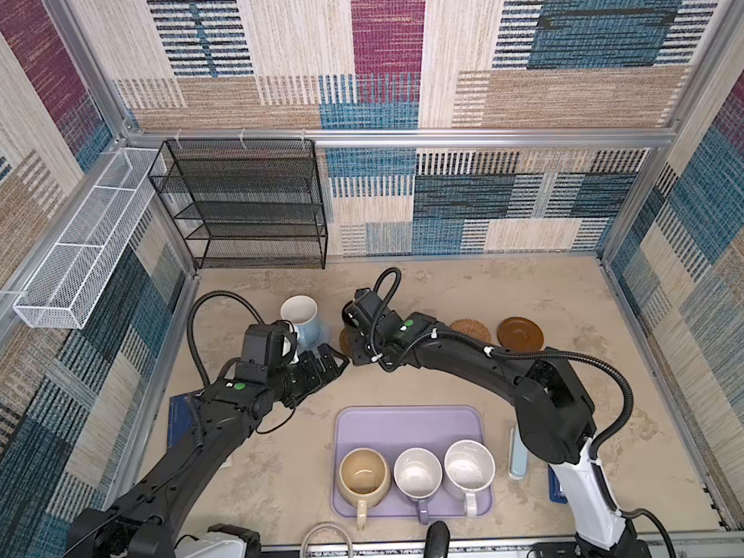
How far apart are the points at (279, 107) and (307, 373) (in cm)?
56.7
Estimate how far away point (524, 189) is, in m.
1.11
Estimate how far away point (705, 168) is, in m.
0.88
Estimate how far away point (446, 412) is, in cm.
92.9
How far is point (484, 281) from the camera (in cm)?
119.3
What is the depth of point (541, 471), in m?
0.86
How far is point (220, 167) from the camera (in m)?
1.03
